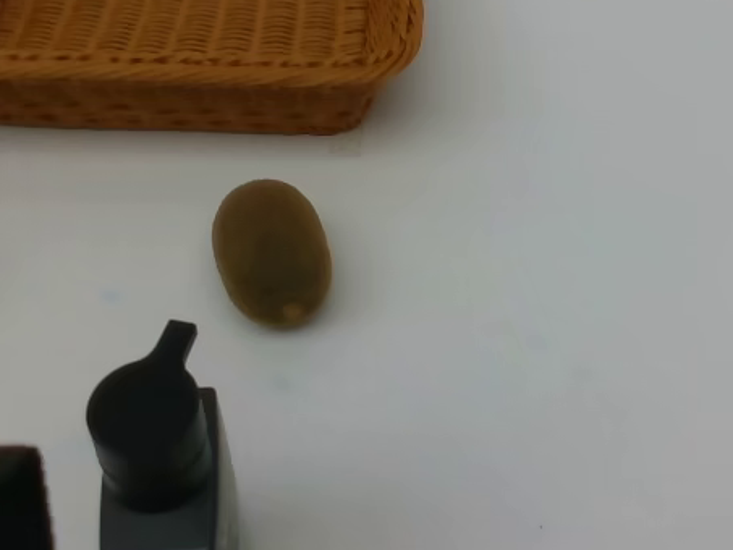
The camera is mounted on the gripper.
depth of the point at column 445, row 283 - 0.48 meters
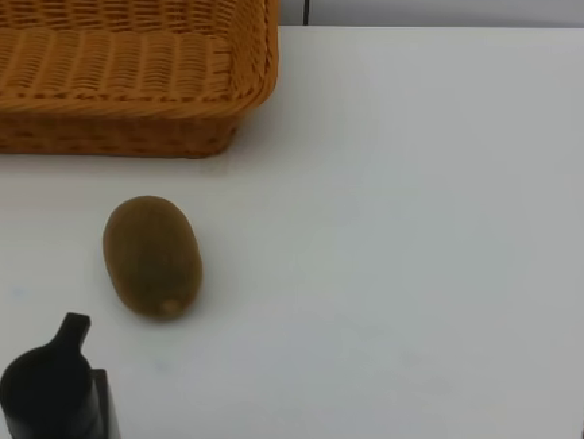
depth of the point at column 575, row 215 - 0.53 meters
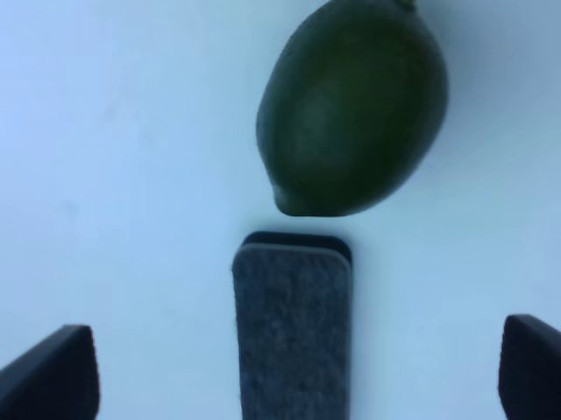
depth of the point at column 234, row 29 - 0.20 meters
